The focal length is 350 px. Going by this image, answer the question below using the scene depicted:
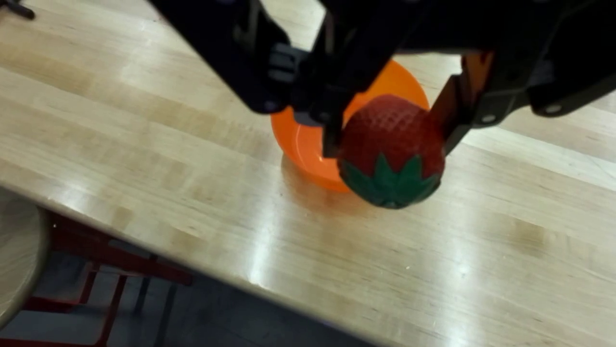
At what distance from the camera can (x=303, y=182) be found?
329 mm
